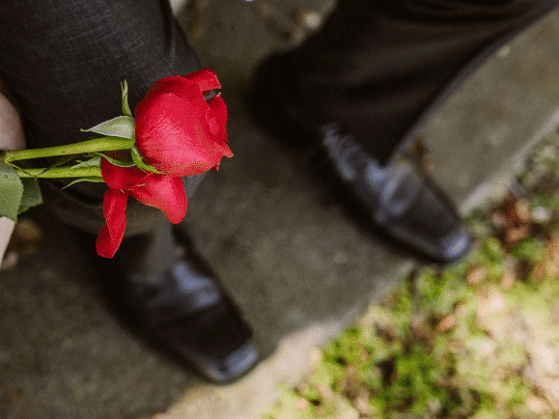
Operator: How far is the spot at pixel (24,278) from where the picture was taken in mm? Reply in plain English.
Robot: From the lens, the spot at pixel (24,278) is about 658 mm away.
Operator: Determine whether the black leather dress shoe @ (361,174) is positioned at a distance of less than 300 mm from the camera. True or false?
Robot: False.
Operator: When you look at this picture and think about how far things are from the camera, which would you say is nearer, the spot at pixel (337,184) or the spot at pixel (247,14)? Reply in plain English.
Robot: Measured from the camera, the closer of the spot at pixel (337,184) and the spot at pixel (247,14) is the spot at pixel (337,184).
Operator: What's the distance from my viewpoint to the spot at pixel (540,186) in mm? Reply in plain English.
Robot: From the viewpoint of this photo, the spot at pixel (540,186) is 766 mm away.
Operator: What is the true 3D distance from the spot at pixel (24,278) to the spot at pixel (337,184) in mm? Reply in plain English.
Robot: Measured point to point, the spot at pixel (24,278) and the spot at pixel (337,184) are 258 mm apart.
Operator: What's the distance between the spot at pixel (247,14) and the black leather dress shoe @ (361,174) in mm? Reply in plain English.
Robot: The direct distance between the spot at pixel (247,14) and the black leather dress shoe @ (361,174) works out to 205 mm.
